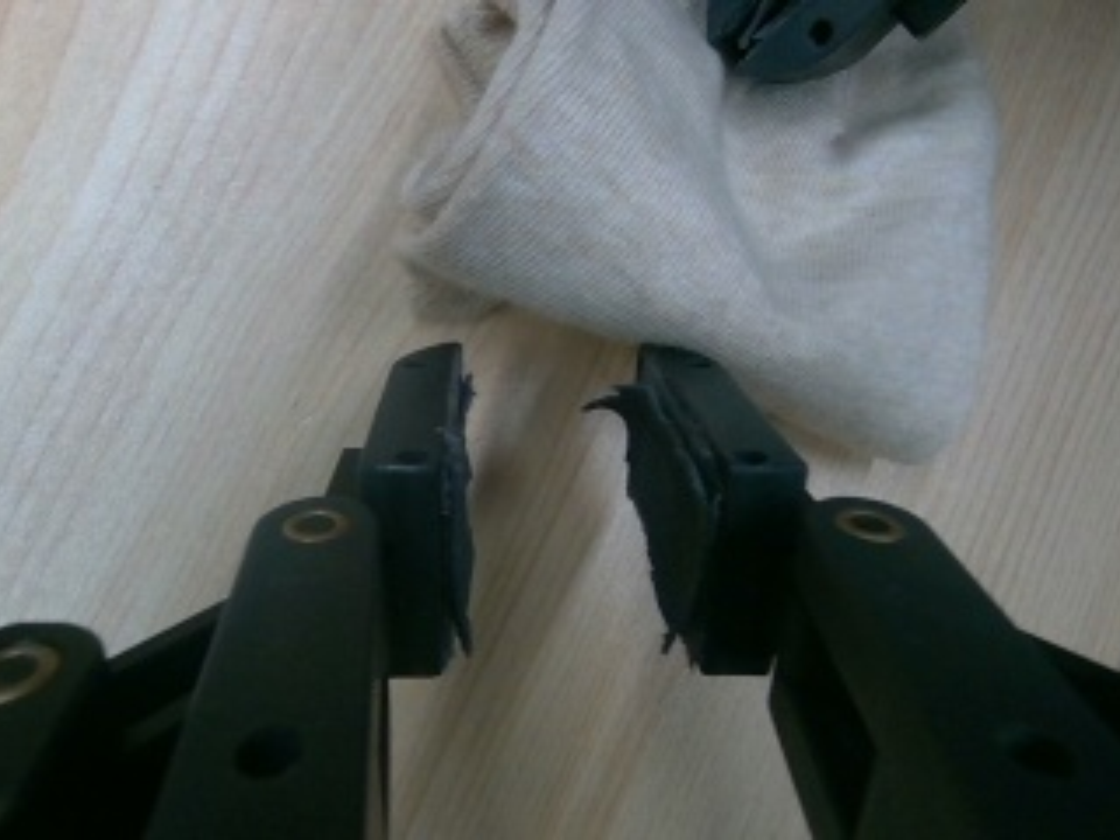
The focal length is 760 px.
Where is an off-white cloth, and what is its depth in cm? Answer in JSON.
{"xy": [726, 218], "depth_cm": 9.3}
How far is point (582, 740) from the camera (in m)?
0.117
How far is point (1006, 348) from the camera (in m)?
0.131
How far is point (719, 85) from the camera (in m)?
0.100
